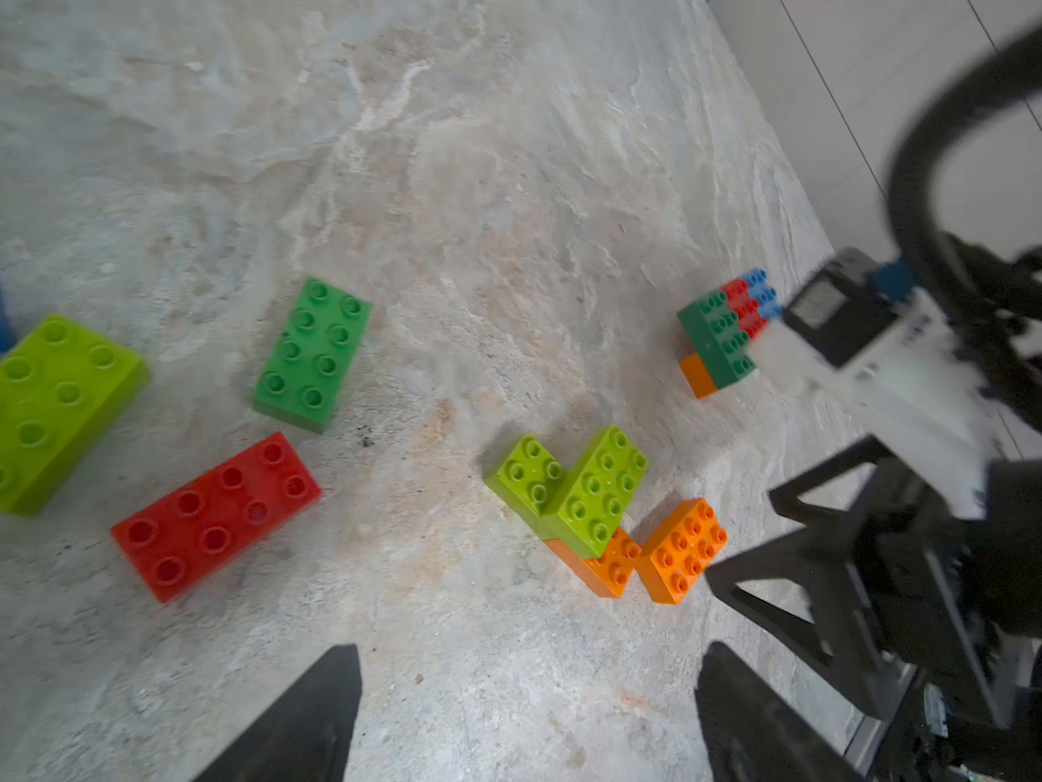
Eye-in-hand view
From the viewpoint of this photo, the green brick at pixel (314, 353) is 20 cm away.
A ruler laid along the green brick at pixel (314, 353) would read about 6 cm.
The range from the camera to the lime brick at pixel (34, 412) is 15 cm.
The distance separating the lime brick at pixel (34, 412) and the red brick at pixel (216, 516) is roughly 7 cm.
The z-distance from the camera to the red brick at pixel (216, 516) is 17 cm.
